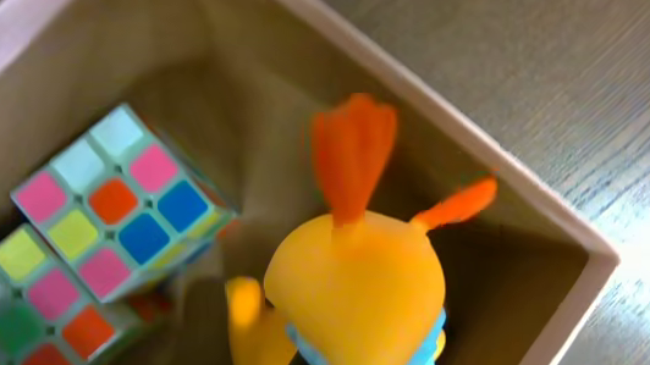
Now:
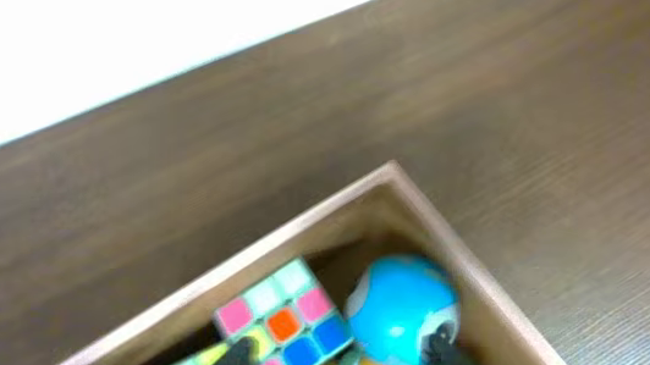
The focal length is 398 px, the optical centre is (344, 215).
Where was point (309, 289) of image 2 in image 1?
[144, 148]
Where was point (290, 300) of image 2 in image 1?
[118, 167]
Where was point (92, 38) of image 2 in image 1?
out of view
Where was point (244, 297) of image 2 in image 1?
[52, 176]
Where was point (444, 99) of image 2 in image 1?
out of view
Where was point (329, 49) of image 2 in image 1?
out of view
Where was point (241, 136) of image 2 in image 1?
out of view
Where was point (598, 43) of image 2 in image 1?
out of view
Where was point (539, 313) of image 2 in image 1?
[472, 117]
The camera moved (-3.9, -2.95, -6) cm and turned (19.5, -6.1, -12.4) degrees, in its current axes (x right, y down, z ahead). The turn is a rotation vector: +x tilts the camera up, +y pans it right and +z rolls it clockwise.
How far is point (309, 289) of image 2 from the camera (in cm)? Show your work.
In image 1: (144, 148)
Lens distortion: small
Corrected for the turn = (144, 148) rotated by (-19.5, 6.1, 12.4) degrees = (201, 249)
Shift in x = 201 - 309 = -108 px
Pixels from centre = 201 - 344 = -143 px
Depth = (focal length × move right - pixels from centre × move ahead) / shift = (398 × (-3.9) - (-143) × (-6)) / (-108) = (-1552.2 - 858) / (-108) = -2410.2 / (-108) = 22.3 cm
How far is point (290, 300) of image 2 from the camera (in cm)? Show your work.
In image 1: (118, 167)
Lens distortion: small
Corrected for the turn = (118, 167) rotated by (-19.5, 6.1, 12.4) degrees = (172, 261)
Shift in x = 172 - 290 = -118 px
Pixels from centre = 172 - 344 = -172 px
Depth = (focal length × move right - pixels from centre × move ahead) / shift = (398 × (-3.9) - (-172) × (-6)) / (-118) = (-1552.2 - 1032) / (-118) = -2584.2 / (-118) = 21.9 cm
